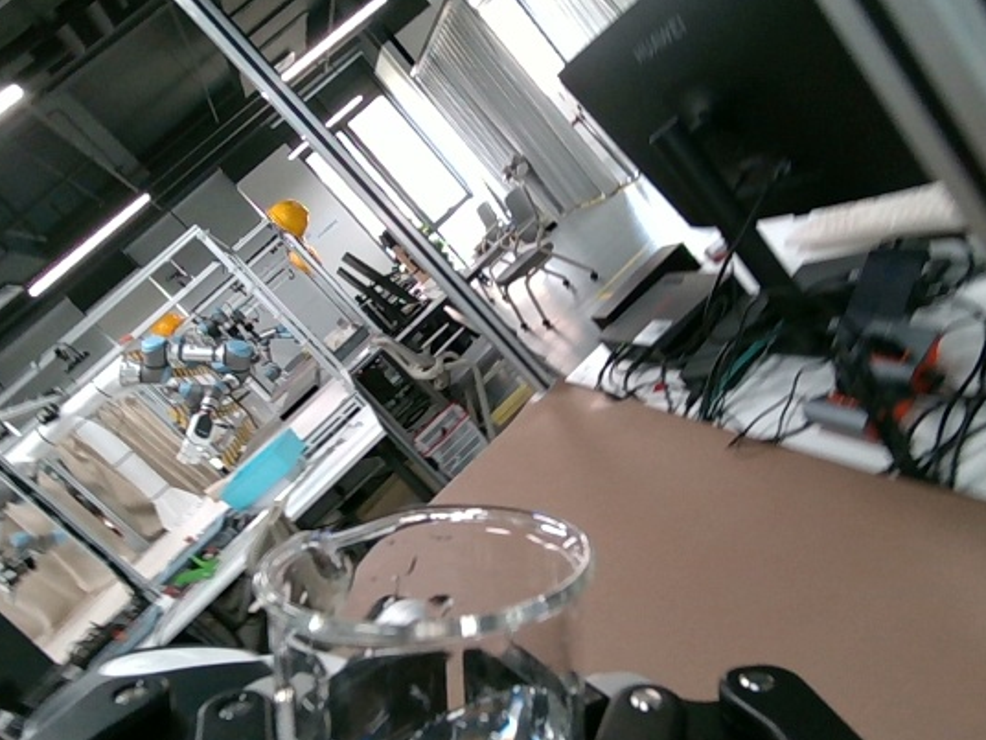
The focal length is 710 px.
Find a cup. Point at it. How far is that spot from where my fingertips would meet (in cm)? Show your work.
Where the fingertips would meet: at (459, 632), depth ≈ 16.4 cm
Cup: at (431, 691), depth ≈ 9.6 cm
Ahead = object depth - fingertip depth = 9.6 - 16.4 = -6.8 cm
Right of the fingertips ≈ 0.1 cm
Down from the fingertips ≈ -1.7 cm
Total distance = √(ahead² + right² + down²) = √((-6.8)² + 0.1² + (-1.7)²) = 7.0 cm
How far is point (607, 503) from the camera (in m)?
0.925
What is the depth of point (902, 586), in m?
0.524
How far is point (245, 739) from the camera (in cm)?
9.7
